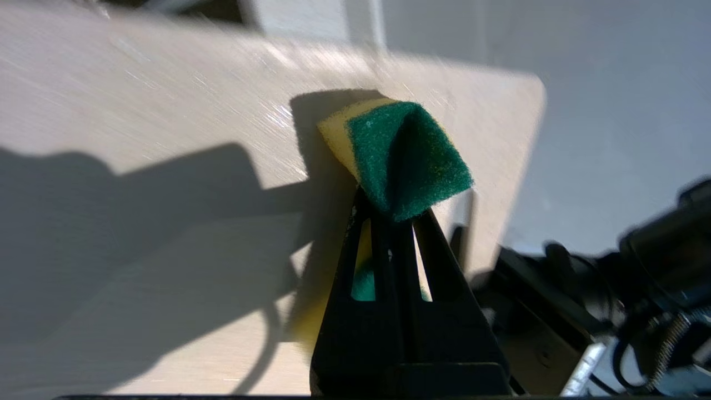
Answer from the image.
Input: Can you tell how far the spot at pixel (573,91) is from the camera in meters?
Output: 0.418 metres.
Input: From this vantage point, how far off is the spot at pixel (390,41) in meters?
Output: 0.473 metres.
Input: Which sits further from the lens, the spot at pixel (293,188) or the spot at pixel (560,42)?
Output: The spot at pixel (560,42).
